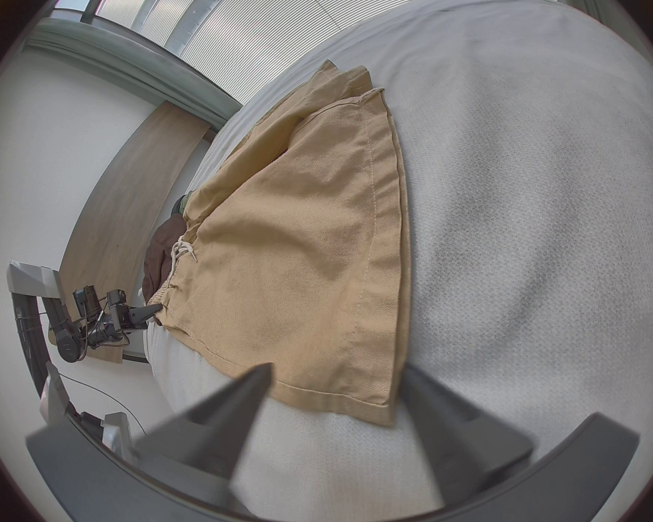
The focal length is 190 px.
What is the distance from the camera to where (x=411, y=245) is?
3.66 inches

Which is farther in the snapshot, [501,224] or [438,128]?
[438,128]

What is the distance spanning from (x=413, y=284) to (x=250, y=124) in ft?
2.00

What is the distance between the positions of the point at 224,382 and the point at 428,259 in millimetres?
219

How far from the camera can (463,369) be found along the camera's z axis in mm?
60

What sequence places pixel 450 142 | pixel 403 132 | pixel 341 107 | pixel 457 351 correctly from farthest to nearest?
pixel 341 107 → pixel 403 132 → pixel 450 142 → pixel 457 351

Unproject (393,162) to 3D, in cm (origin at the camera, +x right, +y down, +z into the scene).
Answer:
(4.3, -6.5, 11.3)

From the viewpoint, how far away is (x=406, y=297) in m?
0.09

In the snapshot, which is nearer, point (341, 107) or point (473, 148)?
point (473, 148)

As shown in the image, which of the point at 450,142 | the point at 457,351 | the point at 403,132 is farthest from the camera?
the point at 403,132

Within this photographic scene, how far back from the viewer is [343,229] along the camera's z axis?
0.12 m

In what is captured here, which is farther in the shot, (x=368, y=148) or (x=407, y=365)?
(x=368, y=148)

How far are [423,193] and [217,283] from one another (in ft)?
0.81

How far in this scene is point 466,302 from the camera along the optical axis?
68 millimetres

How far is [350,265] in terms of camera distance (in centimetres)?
11.3

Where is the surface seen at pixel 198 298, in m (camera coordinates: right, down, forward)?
(-0.195, 0.056, 0.255)

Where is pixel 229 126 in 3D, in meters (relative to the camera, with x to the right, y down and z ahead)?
(-0.520, -0.717, 0.832)

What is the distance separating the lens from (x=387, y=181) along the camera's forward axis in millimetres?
112

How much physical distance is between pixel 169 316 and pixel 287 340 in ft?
1.01

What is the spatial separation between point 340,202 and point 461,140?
88mm

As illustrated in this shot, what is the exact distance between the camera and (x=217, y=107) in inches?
36.54

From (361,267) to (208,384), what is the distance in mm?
219

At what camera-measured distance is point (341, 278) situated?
0.12 metres
